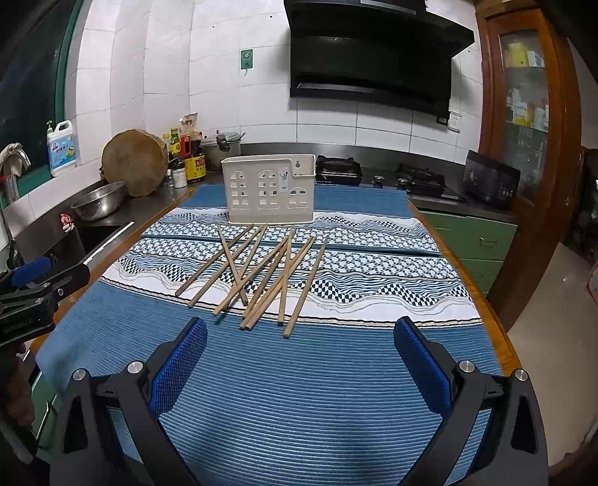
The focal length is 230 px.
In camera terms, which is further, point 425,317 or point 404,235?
point 404,235

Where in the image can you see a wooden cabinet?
(531, 112)

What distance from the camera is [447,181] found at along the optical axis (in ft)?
3.598

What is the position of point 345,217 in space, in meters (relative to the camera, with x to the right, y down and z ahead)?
(0.111, -0.086, 0.528)

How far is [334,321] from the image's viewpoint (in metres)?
0.278

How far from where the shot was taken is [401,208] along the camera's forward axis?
0.578 m

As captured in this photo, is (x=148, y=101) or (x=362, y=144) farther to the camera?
(x=362, y=144)

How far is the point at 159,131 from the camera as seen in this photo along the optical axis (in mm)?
867

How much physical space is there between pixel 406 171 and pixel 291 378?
43.70 inches

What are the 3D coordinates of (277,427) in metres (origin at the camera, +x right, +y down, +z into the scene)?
(-0.019, 0.158, 0.167)

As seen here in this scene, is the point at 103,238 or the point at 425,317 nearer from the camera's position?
the point at 425,317

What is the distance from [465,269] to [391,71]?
3.598ft

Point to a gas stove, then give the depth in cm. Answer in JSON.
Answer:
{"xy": [419, 181], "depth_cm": 93.7}

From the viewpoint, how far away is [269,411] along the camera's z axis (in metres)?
0.181

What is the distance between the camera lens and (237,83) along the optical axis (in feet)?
3.312

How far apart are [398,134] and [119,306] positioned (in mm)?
1414

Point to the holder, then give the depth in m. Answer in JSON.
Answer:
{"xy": [268, 189], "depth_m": 0.456}

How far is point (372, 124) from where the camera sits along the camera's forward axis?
42.84 inches

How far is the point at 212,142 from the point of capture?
0.986m

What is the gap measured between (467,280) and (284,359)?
0.344 metres
